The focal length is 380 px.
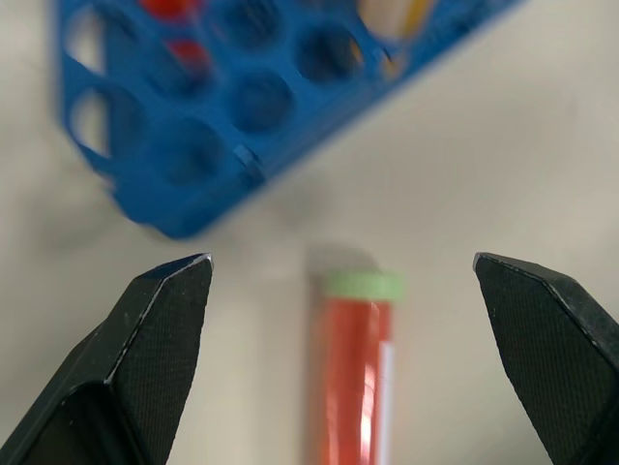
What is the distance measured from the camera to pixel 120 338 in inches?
2.41

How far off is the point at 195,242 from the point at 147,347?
0.399 ft

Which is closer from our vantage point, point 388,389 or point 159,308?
point 159,308

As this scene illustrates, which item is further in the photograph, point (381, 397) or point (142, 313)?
point (381, 397)

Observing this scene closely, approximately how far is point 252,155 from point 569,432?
0.13 m

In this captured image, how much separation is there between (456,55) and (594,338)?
0.20 m

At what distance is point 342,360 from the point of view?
16.8 centimetres

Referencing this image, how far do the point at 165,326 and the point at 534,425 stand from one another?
0.07 metres

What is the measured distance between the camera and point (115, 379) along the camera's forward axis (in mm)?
57

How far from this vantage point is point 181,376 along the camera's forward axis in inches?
3.10

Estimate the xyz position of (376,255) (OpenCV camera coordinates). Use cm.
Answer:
(3.2, 1.0, 18.5)

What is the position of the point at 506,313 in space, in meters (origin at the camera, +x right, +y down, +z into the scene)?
(0.045, 0.018, 0.088)

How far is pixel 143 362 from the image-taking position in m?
0.06

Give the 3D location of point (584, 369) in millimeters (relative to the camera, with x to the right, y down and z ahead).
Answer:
(45, 22, 62)

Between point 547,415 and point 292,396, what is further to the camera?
point 292,396

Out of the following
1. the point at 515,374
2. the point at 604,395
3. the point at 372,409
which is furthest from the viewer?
the point at 372,409

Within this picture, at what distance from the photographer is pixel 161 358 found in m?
0.07

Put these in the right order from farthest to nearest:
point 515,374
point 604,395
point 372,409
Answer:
point 372,409, point 515,374, point 604,395

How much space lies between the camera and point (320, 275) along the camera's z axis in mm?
183

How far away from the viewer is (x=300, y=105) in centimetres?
15.5

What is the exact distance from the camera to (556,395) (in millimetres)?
69
